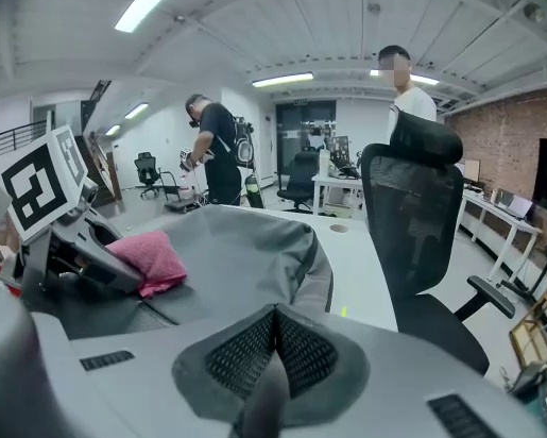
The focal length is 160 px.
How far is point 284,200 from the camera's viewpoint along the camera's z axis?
352.8 centimetres

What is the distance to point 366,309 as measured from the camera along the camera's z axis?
0.651ft

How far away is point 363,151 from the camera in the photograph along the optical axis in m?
0.402

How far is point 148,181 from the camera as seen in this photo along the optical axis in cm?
335.9

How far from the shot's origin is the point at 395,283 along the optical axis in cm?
47.1

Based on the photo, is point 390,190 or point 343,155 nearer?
point 390,190

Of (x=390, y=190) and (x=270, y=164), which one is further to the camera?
(x=270, y=164)

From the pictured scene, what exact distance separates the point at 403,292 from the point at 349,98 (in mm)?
4958

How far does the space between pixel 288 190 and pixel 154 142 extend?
13.233 feet

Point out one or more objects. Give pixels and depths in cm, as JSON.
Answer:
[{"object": "backpack", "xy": [235, 238], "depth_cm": 28.6}, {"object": "cloth", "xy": [144, 259], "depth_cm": 16.8}]

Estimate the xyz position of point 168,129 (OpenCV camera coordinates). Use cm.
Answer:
(-259.7, -224.6, 331.2)

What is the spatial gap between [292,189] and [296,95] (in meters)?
3.187

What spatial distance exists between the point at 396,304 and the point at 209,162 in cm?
139.6

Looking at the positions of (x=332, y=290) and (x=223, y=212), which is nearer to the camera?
(x=332, y=290)

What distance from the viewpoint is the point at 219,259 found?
242 millimetres

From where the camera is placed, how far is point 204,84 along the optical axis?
2.592m

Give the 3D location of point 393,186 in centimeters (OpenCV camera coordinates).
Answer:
(35.8, -10.1, 41.0)

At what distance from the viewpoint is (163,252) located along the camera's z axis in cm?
18.3
